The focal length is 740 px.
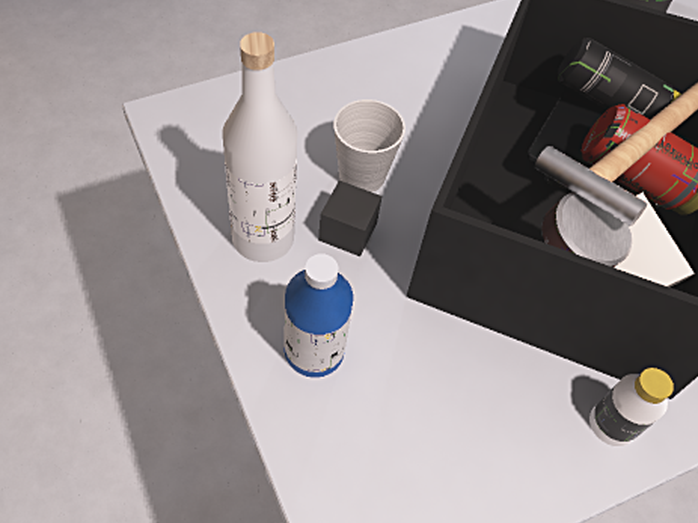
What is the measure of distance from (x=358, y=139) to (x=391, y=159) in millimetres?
74

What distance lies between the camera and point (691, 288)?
864 millimetres

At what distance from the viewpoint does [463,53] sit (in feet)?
3.581

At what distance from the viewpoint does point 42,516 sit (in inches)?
58.64

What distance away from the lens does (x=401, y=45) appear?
1.091 metres

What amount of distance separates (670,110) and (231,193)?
504 millimetres

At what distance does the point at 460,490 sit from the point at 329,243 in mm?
316

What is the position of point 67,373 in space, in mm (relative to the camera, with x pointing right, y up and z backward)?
(-649, -257, -1657)

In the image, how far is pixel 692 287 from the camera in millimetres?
861

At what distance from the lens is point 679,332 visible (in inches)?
28.53

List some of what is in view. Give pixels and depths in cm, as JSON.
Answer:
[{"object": "can", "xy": [587, 231], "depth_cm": 75.0}, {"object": "jar", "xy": [661, 166], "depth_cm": 83.2}]

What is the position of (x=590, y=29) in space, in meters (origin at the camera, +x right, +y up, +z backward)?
(0.304, 0.294, -0.948)

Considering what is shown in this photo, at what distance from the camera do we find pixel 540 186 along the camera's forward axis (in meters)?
0.963

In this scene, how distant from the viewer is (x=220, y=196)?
91.8 cm
